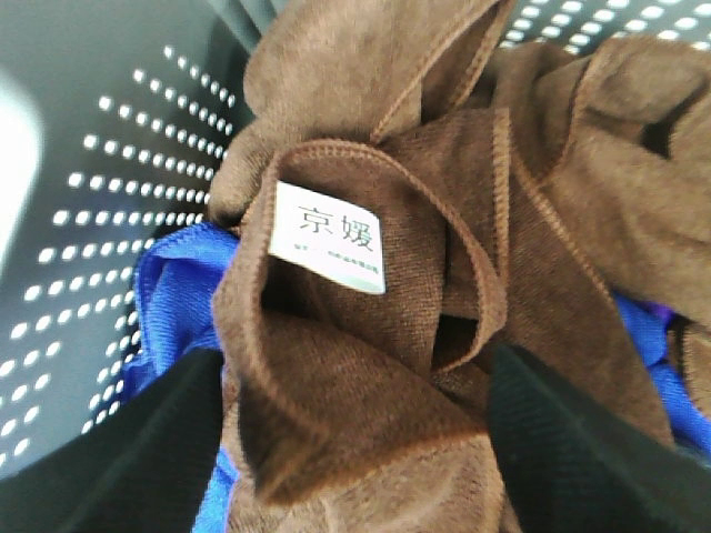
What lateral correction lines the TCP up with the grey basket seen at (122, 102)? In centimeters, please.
6.0 centimeters to the left

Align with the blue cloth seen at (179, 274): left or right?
Left

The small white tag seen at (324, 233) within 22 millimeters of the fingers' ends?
Nope

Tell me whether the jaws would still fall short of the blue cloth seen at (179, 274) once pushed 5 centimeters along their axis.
Yep

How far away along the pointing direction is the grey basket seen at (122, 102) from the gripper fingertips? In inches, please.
1.9 inches

